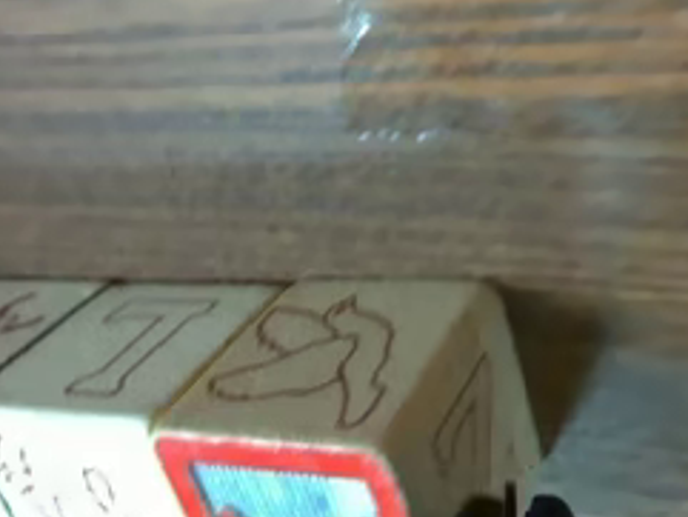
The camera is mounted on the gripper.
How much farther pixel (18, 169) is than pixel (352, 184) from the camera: 27 mm.
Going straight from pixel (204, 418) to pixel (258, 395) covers 6 mm.
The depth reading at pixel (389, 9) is 96 mm.
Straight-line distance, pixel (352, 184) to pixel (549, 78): 29 mm.
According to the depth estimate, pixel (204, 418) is 100 mm from the camera.
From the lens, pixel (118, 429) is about 104 mm away.
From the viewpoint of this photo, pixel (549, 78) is 91 mm away.
